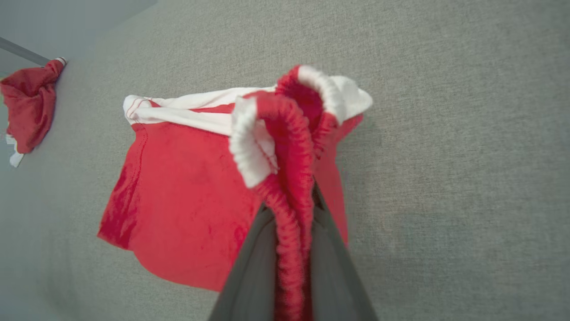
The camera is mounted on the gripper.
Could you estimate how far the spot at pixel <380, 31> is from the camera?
0.173 m.
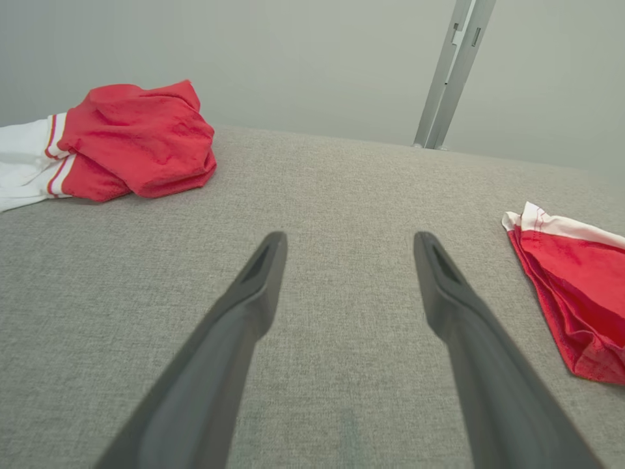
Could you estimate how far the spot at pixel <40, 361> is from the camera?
0.170 m.
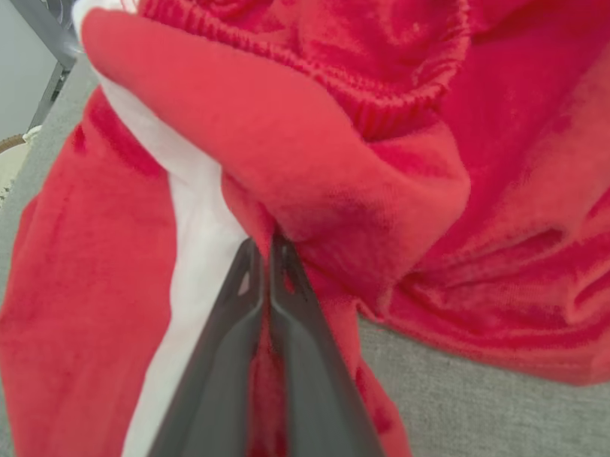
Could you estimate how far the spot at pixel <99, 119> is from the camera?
0.111 m.
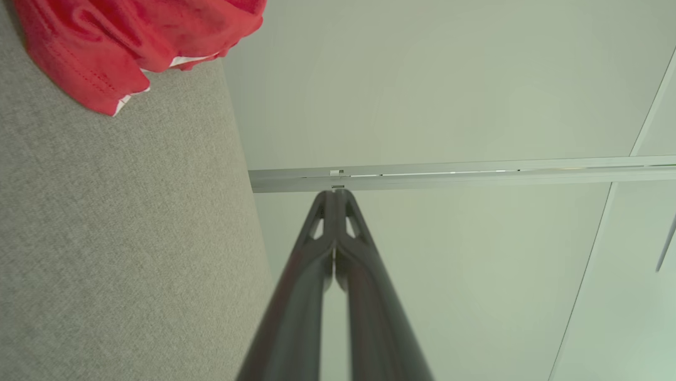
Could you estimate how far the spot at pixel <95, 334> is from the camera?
0.165 m.
